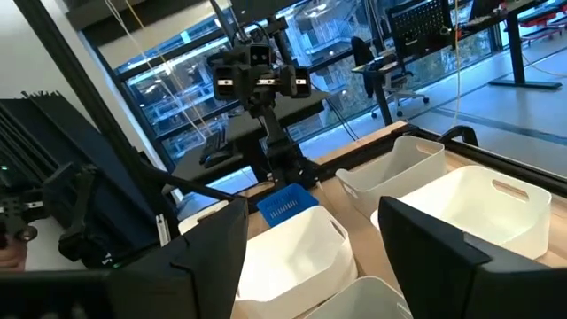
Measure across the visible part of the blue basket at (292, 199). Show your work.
Actual size ≈ 12.7 cm
Edge pixels: (262, 215), (308, 192)
Size in the image = √((308 − 262)² + (215 − 192)²) = 51 px
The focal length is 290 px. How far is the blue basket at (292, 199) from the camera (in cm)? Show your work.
Distance = focal length × actual size / size in the image = 290 × 12.7 / 51 = 72.2 cm
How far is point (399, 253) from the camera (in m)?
0.089
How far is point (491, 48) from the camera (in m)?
3.687
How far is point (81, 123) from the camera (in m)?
3.000
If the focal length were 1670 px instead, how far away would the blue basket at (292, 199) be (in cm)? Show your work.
Distance = focal length × actual size / size in the image = 1670 × 12.7 / 51 = 415.9 cm
